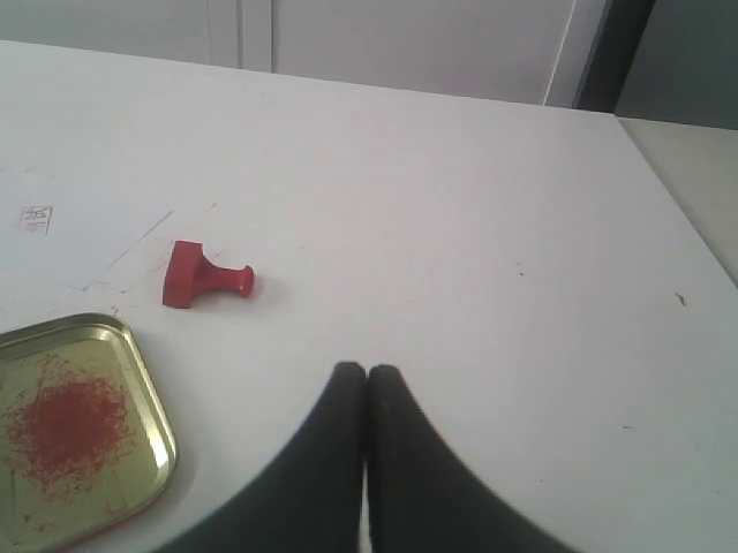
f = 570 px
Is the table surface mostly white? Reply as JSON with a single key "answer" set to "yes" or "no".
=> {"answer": "yes"}
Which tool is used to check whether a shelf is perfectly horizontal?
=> A spirit level
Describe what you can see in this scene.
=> A red object shaped like a hand stamp lies on its side on a white surface marked with a few stains and scratches. At the lower left is part of a shallow gold-coloured metal tray or lid with a red patch in it. Dark pointed gripper fingers reach in from the bottom edge.
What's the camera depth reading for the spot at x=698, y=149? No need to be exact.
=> 65 centimetres
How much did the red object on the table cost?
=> I can't tell its price from a photo.
